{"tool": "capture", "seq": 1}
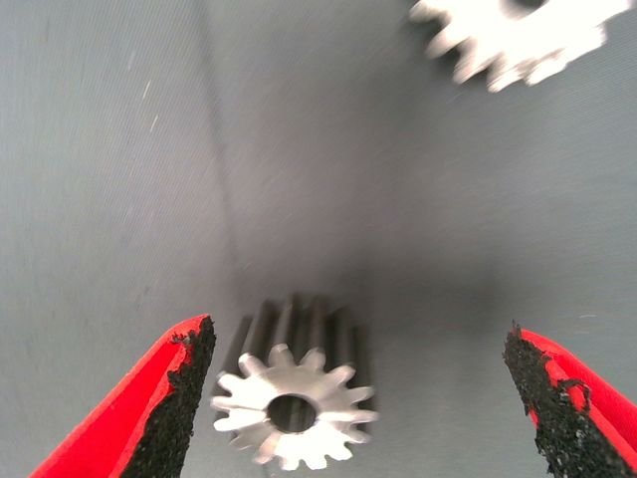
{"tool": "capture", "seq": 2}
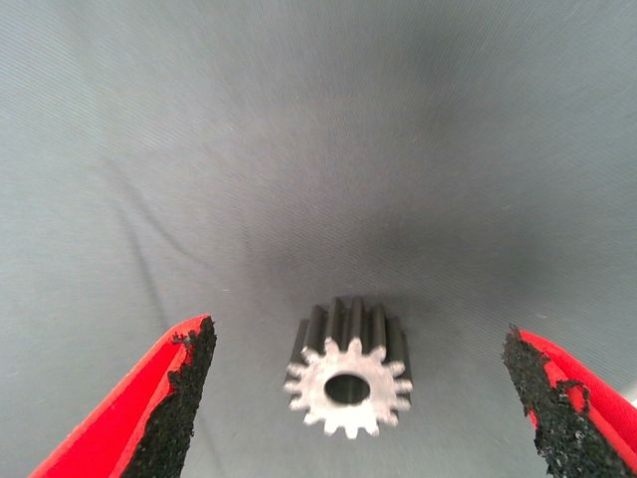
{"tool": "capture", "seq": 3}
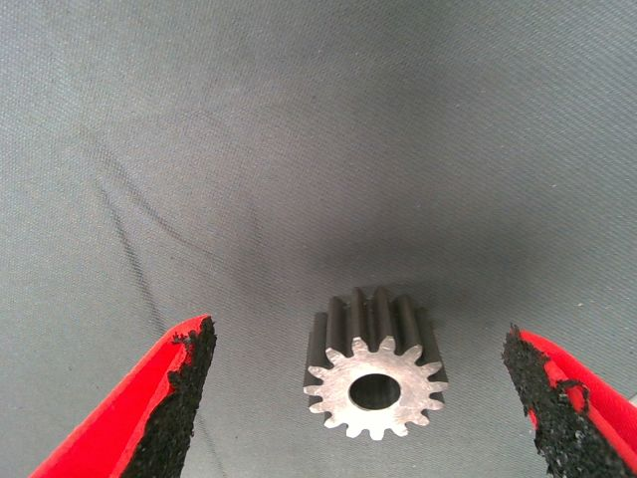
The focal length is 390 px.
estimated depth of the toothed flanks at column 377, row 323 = 12 cm.
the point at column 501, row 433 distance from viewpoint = 16 cm.
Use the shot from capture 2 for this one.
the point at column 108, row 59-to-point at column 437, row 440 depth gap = 5 cm.
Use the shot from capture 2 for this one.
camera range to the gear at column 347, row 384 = 14 cm.
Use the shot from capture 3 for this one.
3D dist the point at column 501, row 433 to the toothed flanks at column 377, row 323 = 9 cm.
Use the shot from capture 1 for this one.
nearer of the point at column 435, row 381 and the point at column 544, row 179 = The point at column 544, row 179.
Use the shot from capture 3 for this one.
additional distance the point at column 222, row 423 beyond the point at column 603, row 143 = 6 cm.
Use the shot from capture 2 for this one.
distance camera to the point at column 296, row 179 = 13 cm.
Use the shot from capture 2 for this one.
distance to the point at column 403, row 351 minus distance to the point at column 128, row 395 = 6 cm.
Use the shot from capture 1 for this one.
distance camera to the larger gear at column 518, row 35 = 8 cm.
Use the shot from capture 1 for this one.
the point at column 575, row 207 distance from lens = 12 cm.
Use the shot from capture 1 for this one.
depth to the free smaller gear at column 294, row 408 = 12 cm.
